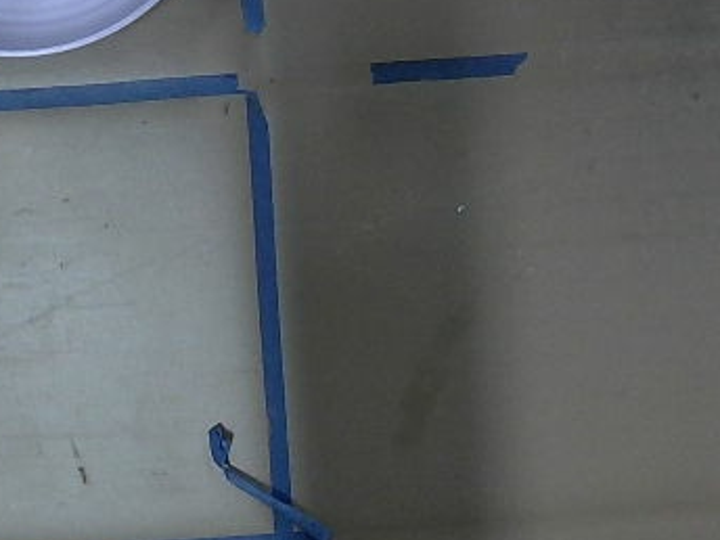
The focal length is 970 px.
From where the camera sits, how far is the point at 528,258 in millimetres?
497

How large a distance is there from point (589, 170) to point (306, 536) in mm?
238

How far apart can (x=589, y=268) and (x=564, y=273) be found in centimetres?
1.3

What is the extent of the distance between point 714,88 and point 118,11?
0.946 ft

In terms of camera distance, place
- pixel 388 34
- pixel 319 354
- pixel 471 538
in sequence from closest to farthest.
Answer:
pixel 388 34 → pixel 319 354 → pixel 471 538

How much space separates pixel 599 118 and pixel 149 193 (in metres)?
0.222

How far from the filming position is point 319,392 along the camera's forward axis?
1.643 ft

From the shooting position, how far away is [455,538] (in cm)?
52.9

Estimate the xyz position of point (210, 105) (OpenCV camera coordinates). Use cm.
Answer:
(-7.2, -7.9, 45.9)

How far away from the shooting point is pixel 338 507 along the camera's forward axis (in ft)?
1.697

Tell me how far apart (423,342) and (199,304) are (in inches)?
4.54

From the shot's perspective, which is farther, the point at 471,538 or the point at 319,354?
the point at 471,538

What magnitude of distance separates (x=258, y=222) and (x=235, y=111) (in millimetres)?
56

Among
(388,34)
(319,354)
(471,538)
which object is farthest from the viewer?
(471,538)

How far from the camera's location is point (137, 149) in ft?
1.508

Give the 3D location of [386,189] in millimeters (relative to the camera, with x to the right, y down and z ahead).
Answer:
(13, -40, 480)

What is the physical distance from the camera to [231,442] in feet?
1.645

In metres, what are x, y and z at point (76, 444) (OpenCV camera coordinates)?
(-0.146, 0.091, 0.492)

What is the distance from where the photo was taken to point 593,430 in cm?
52.4

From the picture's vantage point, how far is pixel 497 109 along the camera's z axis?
477mm

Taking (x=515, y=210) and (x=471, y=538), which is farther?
(x=471, y=538)

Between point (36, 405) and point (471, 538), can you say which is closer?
point (36, 405)

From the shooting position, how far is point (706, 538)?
547 mm
